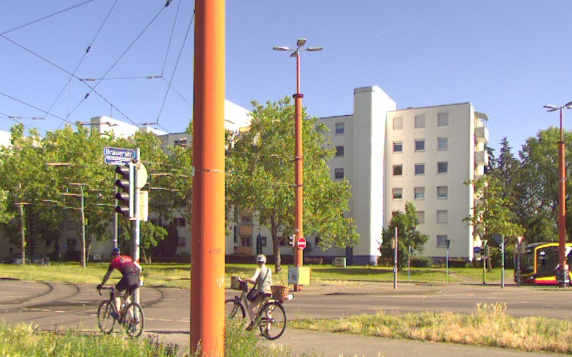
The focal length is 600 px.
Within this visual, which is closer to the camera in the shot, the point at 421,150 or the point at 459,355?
the point at 459,355

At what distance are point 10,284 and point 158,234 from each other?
45.3 meters

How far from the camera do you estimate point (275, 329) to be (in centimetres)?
1140

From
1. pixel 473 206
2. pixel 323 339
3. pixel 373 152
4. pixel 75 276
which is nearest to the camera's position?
pixel 323 339

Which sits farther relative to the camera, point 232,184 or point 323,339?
point 232,184

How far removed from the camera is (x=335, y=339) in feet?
36.2

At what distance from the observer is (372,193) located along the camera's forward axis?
71.8 metres

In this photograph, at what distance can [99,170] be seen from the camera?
60.4m

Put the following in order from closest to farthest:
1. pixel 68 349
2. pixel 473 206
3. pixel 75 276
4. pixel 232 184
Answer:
pixel 68 349 → pixel 75 276 → pixel 232 184 → pixel 473 206

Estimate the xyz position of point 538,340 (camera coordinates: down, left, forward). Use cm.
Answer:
(278, -445, 1076)

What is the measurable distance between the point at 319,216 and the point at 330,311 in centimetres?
3812

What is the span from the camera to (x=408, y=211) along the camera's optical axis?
2449 inches

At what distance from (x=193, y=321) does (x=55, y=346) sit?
1.86 metres

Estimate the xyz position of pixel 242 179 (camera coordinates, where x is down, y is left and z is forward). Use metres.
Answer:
(0.13, 3.89, 53.26)

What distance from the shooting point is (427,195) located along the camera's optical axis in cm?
7306

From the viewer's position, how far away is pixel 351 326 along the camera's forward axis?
12705 millimetres

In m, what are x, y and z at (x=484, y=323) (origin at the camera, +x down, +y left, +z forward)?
(2.78, -3.92, 12.01)

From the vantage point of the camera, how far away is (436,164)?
7663 cm

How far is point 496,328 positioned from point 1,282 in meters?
27.5

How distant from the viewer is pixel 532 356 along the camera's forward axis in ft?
30.4

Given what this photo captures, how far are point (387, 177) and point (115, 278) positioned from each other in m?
65.5

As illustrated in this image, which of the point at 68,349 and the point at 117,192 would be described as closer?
the point at 68,349

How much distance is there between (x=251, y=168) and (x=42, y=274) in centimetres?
1979
